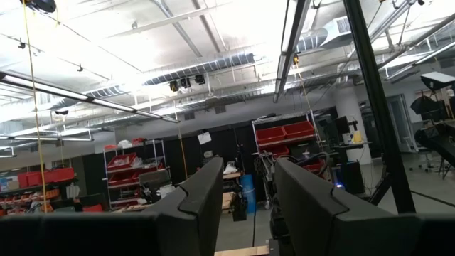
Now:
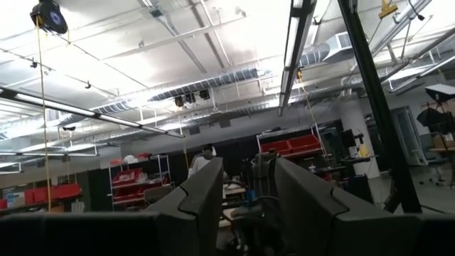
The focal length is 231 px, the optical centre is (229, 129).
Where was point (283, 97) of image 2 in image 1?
[279, 82]
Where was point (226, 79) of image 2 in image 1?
[222, 63]
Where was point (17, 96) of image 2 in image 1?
[5, 78]
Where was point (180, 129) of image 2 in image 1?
[175, 114]
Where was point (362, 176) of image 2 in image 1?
[355, 162]
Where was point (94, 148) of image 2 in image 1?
[88, 132]
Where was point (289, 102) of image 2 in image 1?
[285, 88]
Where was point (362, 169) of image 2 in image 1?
[355, 155]
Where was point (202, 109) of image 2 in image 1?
[198, 94]
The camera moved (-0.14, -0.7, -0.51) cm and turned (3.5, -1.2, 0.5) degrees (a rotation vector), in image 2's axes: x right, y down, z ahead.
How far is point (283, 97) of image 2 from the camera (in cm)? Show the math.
In image 1: (279, 82)
Lens distortion: small
With the camera's turn undone = (279, 82) rotated by (-3.5, 1.2, -0.5) degrees = (283, 96)
Shift in y = 96 - 97 = -1 px, too small to triangulate
Depth ≈ 476.3 cm
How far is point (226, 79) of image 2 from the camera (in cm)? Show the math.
In image 1: (222, 63)
Lens distortion: small
With the camera's turn undone = (222, 63) rotated by (-3.5, 1.2, -0.5) degrees = (226, 78)
Shift in y = 78 - 79 = -1 px, too small to triangulate
Depth ≈ 408.9 cm
